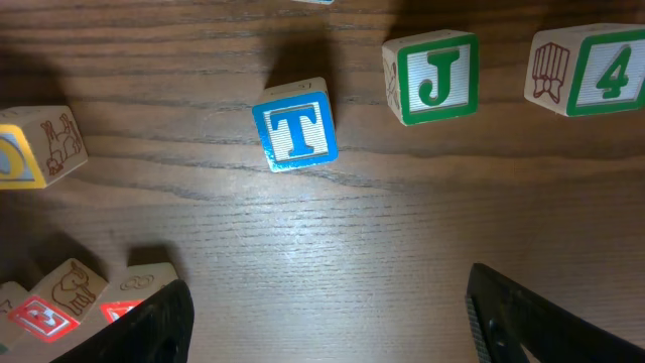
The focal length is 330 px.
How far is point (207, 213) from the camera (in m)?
0.186
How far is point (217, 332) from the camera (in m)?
0.232
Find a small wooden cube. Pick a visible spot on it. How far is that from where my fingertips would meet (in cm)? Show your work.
Where the fingertips would meet: at (318, 300), depth: about 9.5 cm
Small wooden cube: at (43, 152), depth: about 14.2 cm
Ahead = object depth - fingertip depth = 14.2 - 9.5 = 4.7 cm
Right of the fingertips: about -12.1 cm
Down from the fingertips: about -4.7 cm
Distance = sqrt(ahead^2 + right^2 + down^2) = sqrt(4.7^2 + (-12.1)^2 + (-4.7)^2) = 13.8 cm
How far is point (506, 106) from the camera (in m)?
0.157
